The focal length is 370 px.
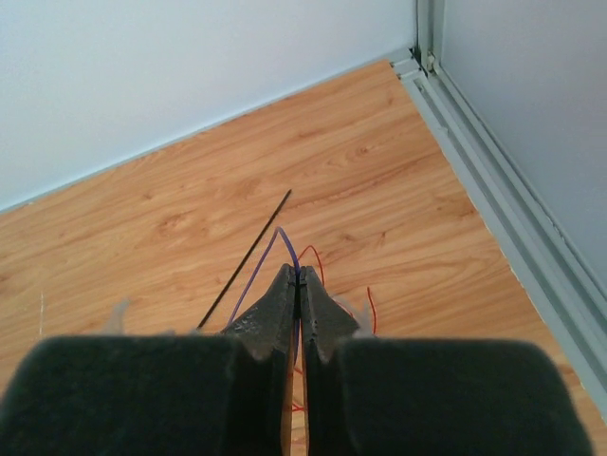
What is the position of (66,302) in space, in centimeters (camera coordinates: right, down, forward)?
(-31.3, 10.3, 48.9)

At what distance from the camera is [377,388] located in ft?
0.10

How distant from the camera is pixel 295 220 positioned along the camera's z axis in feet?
1.48

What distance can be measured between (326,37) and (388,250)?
32.5 centimetres

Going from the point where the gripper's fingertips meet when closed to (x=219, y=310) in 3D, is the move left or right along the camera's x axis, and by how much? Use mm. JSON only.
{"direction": "left", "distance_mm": 86}

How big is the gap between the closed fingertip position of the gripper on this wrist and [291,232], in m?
0.29

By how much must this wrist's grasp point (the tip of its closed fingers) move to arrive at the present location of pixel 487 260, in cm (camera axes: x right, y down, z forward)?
(19.1, 1.5, 21.4)

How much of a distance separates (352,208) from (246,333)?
1.197 feet

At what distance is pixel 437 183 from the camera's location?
419mm

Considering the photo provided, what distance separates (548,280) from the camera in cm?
35.6

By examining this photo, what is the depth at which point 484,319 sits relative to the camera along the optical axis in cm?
33.8

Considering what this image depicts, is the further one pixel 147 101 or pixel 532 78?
pixel 147 101

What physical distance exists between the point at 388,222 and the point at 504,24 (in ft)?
0.78

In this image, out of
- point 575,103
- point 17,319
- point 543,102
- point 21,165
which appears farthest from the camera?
point 21,165

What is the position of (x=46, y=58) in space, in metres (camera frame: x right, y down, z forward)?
(-0.322, -0.212, 0.462)

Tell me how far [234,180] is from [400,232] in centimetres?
23.7

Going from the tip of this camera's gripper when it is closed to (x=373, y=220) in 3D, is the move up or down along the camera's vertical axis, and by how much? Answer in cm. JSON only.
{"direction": "up", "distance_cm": 2.5}

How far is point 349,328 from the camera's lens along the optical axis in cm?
8.5

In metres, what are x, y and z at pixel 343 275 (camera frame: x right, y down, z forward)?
(0.046, 0.053, 0.399)

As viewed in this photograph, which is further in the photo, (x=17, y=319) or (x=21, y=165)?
(x=21, y=165)

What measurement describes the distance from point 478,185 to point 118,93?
49.7cm

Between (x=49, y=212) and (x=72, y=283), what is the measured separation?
0.16 metres

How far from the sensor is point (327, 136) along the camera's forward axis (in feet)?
1.64

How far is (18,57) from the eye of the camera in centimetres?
45.4

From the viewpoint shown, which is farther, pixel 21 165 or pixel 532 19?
pixel 21 165

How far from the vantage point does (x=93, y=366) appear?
0.107ft

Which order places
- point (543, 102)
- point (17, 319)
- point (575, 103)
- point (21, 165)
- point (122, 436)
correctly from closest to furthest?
point (122, 436), point (575, 103), point (543, 102), point (17, 319), point (21, 165)
